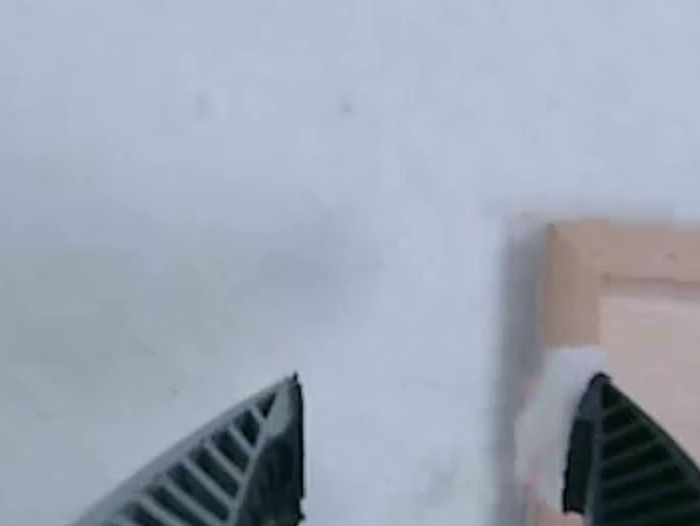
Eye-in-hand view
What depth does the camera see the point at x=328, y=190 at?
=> About 18.0 cm from the camera.
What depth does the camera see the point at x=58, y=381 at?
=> About 17.8 cm from the camera.
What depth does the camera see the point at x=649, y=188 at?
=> About 17.8 cm from the camera.
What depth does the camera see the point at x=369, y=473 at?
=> About 17.6 cm from the camera.
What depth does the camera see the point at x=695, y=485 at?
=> About 10.4 cm from the camera.
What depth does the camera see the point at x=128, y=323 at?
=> About 17.9 cm from the camera.
